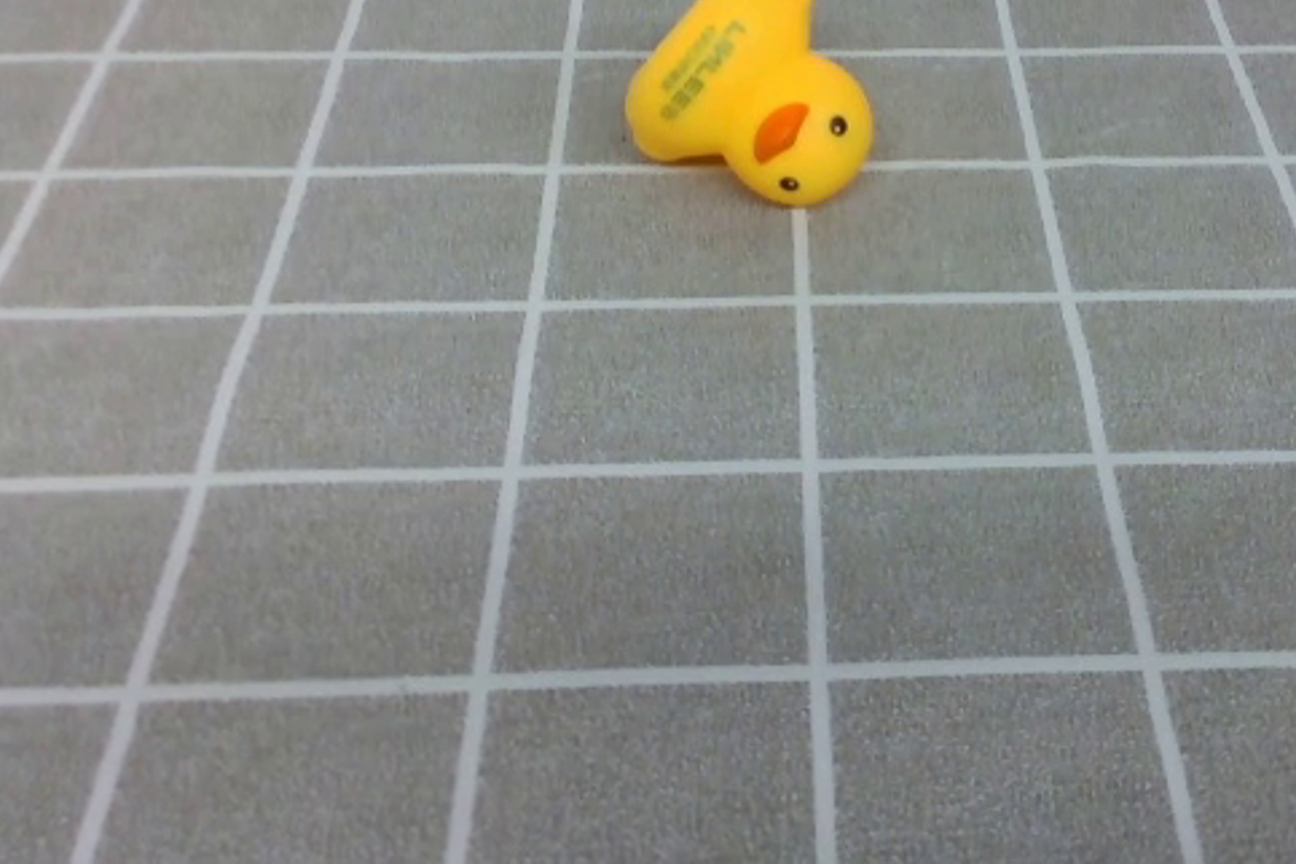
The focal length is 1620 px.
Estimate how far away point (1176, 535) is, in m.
0.259
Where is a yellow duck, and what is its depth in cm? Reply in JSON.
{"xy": [731, 87], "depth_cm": 29.9}
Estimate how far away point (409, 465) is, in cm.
26.8
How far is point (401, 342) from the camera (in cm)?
28.9
